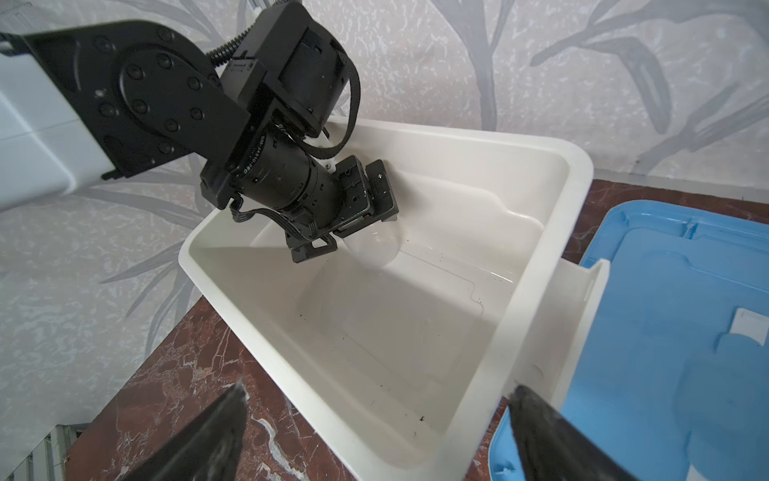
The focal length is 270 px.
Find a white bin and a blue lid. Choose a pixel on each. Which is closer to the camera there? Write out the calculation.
White bin: pixel (391, 349), depth ≈ 32.7 cm
Blue lid: pixel (669, 395), depth ≈ 22.5 cm
Depths: 22.5 < 32.7
Closer: blue lid
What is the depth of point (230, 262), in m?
0.328
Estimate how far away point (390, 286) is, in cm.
37.7
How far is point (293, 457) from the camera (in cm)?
30.4
